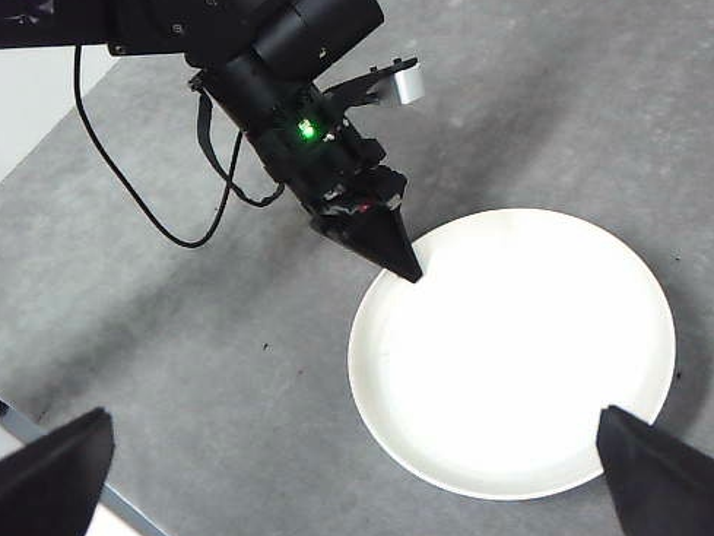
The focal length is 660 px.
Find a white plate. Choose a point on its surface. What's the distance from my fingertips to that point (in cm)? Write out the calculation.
Where the fingertips would meet: pixel (360, 428), depth ≈ 12.3 cm
White plate: pixel (536, 323), depth ≈ 44.9 cm
Ahead = object depth - fingertip depth = 44.9 - 12.3 = 32.6 cm
Right of the fingertips ≈ 12.3 cm
Down from the fingertips ≈ 0.7 cm
Total distance = √(ahead² + right² + down²) = √(32.6² + 12.3² + 0.7²) = 34.9 cm
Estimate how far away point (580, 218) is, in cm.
49.1
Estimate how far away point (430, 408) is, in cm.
44.1
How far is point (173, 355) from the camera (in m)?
0.56
